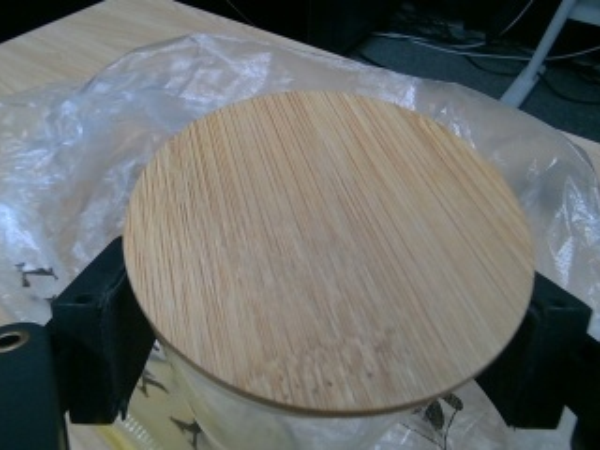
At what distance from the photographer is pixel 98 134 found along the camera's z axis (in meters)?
0.236

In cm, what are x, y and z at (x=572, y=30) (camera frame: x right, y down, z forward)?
(103.1, -73.9, 164.4)

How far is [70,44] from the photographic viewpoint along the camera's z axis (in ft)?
1.423

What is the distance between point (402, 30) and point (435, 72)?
0.326m

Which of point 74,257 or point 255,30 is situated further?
point 255,30

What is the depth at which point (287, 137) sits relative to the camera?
6.8cm

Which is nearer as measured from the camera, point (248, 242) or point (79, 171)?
point (248, 242)

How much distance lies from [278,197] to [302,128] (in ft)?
0.053

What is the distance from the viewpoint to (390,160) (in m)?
0.067

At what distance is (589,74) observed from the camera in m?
1.754

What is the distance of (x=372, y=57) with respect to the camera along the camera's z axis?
1.821 meters

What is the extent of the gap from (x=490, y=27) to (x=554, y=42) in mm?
355

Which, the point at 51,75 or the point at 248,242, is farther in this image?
the point at 51,75

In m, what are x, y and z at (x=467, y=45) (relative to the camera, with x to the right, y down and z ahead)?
(0.736, -0.792, 1.867)

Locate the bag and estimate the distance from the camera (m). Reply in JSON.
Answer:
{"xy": [36, 169], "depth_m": 0.207}

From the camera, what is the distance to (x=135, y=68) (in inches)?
9.28

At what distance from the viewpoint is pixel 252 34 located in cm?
45.9

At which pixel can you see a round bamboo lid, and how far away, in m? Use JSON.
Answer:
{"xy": [329, 246], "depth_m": 0.056}

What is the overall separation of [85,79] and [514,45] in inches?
75.30
